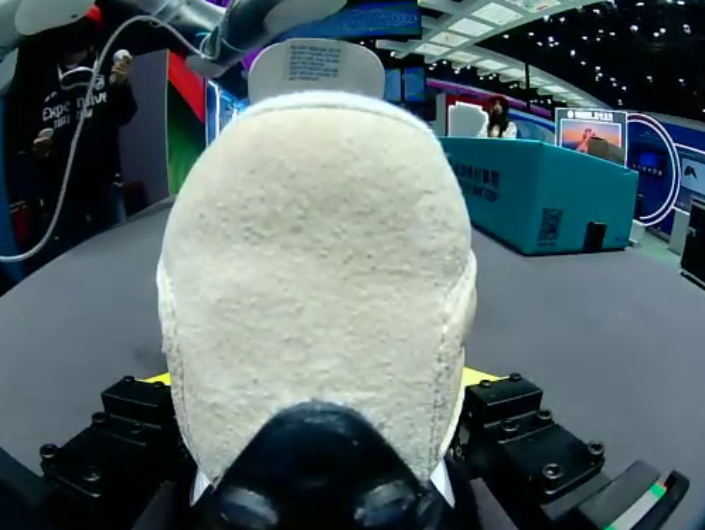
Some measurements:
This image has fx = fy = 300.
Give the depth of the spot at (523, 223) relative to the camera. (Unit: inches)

13in

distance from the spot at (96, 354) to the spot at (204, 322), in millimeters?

161mm

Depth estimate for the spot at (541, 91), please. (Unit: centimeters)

600cm

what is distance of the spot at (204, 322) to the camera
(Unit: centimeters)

5cm

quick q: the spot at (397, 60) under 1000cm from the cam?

yes

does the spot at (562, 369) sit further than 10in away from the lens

no

